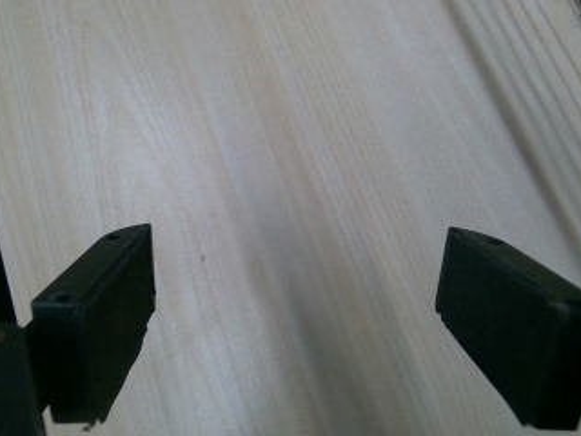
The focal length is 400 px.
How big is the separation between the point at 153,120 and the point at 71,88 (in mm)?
43

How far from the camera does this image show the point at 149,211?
15.5cm

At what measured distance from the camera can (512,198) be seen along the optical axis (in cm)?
14.3

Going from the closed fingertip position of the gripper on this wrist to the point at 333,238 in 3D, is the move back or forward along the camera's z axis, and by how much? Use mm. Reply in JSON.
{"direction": "forward", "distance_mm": 34}

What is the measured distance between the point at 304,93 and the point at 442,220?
0.070m

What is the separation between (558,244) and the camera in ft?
0.458

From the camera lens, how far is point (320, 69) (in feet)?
0.512

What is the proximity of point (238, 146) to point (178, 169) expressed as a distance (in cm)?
2.6

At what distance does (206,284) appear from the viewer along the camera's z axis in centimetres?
14.9

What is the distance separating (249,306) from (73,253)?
77 millimetres

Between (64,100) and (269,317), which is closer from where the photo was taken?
(269,317)

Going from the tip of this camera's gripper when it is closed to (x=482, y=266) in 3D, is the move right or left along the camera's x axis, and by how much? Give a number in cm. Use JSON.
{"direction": "right", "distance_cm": 4.0}

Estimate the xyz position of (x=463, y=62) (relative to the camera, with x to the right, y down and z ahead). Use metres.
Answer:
(0.063, -0.057, 0.151)

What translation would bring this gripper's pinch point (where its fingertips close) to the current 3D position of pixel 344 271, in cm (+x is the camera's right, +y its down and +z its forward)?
(2.0, 1.3, 3.2)

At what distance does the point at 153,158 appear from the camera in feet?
0.518

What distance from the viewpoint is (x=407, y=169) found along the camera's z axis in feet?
0.484

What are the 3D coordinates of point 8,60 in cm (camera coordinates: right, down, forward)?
(-13.1, -7.3, 17.1)

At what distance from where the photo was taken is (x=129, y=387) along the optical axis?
146 millimetres

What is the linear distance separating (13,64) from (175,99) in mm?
83

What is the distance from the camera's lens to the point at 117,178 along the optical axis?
0.158 m

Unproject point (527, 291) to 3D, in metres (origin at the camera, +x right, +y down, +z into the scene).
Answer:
(0.041, 0.013, 0.072)

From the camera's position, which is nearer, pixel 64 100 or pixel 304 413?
pixel 304 413

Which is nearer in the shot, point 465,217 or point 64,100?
point 465,217

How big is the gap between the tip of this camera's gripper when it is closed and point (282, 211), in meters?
0.038
